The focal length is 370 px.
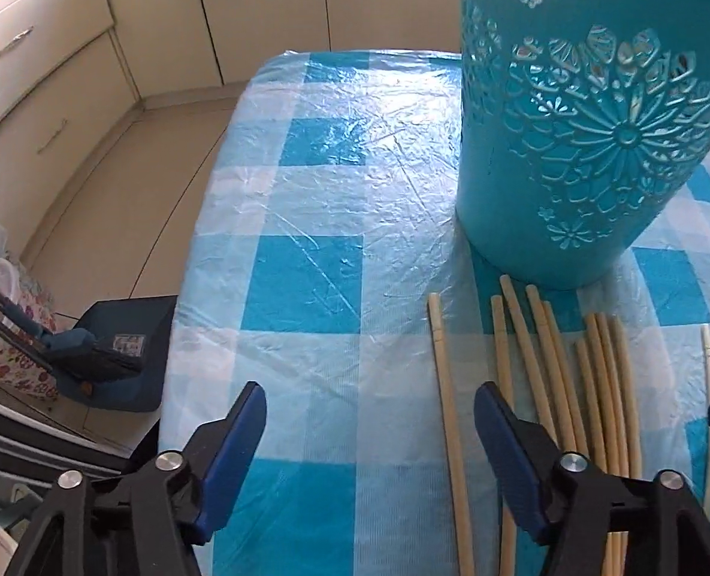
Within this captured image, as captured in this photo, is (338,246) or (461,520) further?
(338,246)

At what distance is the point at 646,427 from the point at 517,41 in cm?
17.3

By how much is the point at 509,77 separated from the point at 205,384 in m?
0.171

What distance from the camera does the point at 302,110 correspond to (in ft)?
0.840

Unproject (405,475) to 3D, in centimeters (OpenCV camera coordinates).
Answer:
(1.9, 7.3, 12.9)

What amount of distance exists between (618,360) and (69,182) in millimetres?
1304

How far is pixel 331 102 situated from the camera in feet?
0.855

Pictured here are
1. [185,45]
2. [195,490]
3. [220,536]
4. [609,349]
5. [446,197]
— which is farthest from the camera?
[185,45]

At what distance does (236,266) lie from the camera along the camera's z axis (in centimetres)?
18.4

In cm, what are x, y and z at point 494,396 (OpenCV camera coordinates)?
(4.1, 3.2, 9.9)

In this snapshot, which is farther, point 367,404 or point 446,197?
point 446,197

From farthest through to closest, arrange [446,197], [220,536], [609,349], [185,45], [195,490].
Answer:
[185,45], [446,197], [609,349], [220,536], [195,490]

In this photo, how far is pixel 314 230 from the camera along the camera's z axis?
19.5 cm

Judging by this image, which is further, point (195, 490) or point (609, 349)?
point (609, 349)

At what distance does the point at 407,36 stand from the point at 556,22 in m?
0.962

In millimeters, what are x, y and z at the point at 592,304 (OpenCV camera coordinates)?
(123, 8, 163)

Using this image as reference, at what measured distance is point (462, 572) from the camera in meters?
0.103

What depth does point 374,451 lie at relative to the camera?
0.135 meters

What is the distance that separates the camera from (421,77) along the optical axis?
279mm

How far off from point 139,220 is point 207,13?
633mm

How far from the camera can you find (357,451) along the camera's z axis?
0.135 metres

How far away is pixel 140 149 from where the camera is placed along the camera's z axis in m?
0.992

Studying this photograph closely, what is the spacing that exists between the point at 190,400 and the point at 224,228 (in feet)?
0.321
